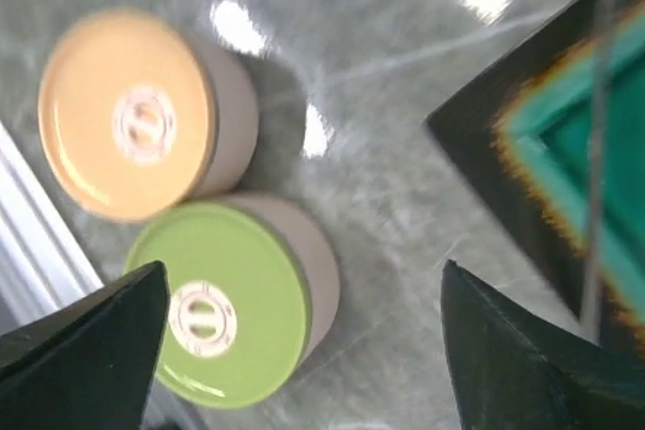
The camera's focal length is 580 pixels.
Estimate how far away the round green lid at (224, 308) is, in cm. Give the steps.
Physical span ≈ 11.3 cm
Opposite edges: (195, 203), (251, 402)
Apparent span = sqrt((251 - 195)^2 + (402 - 203)^2) = 207 px
Depth = focal length * physical span / apparent span = 580 * 11.3 / 207 = 31.7 cm
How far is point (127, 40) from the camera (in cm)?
31.3
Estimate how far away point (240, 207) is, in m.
0.309
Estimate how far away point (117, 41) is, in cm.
31.5
